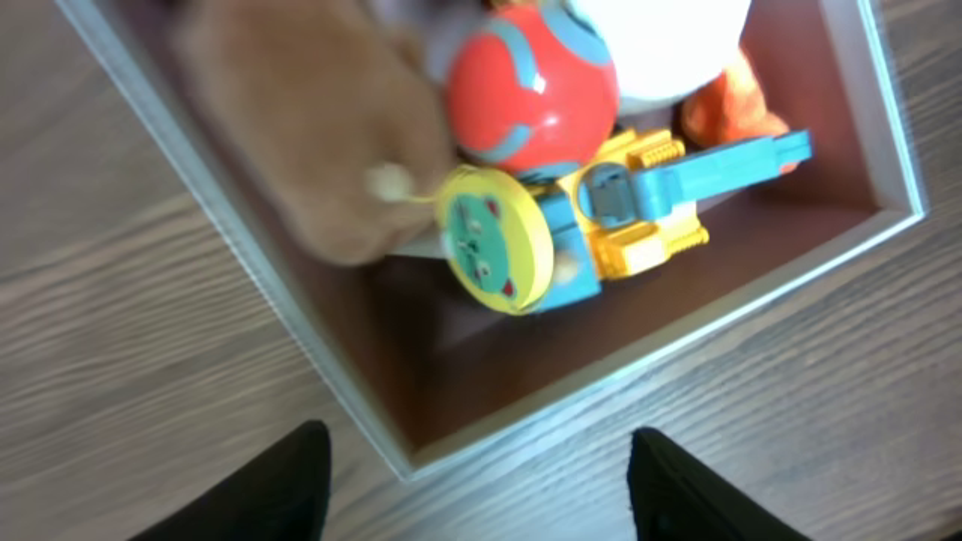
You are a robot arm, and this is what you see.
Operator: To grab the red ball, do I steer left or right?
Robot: Right.
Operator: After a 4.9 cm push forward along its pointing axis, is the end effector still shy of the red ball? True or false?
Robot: True.
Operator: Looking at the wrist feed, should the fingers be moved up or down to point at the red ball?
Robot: Up.
